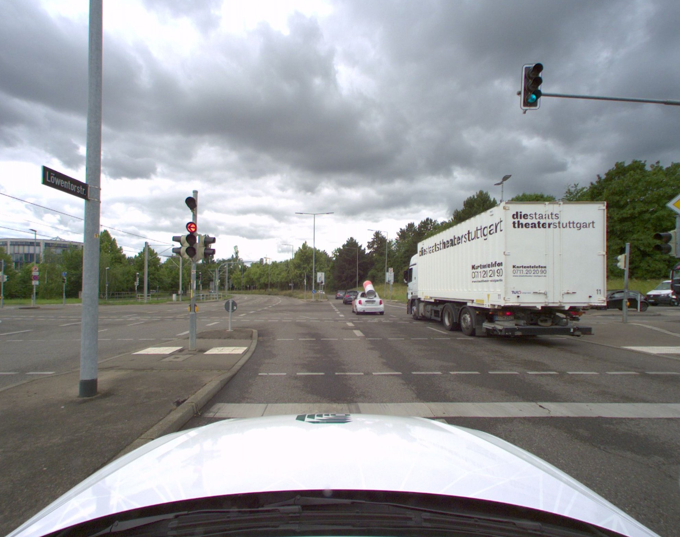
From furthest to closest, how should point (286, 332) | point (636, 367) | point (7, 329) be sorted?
point (7, 329) → point (286, 332) → point (636, 367)

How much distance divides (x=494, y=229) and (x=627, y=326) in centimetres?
820

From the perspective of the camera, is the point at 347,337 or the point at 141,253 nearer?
the point at 347,337

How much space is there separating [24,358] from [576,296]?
13.1 m

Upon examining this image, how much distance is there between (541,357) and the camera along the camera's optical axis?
24.5ft

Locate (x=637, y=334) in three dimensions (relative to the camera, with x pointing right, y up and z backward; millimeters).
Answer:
(9209, -2075, -10894)

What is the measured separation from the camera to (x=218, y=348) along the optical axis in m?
8.12

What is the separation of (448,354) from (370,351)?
1.78 m

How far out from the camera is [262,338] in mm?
10113

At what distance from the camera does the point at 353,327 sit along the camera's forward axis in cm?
1297

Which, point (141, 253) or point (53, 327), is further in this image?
point (141, 253)

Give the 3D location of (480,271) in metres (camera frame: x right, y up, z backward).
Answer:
(4.02, -0.12, -9.96)

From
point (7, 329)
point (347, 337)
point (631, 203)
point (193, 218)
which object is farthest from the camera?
point (631, 203)

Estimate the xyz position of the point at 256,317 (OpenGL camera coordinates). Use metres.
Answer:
(-4.78, -2.74, -18.46)

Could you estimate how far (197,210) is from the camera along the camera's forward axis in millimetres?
8049

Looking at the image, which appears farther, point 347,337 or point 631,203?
point 631,203

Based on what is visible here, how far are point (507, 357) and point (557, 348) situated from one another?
2.06m

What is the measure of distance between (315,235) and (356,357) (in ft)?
120

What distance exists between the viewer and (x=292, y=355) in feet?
24.5

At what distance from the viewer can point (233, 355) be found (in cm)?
727

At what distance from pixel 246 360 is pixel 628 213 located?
5365 centimetres

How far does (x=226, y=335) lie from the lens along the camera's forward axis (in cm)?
1030

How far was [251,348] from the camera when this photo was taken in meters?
8.24
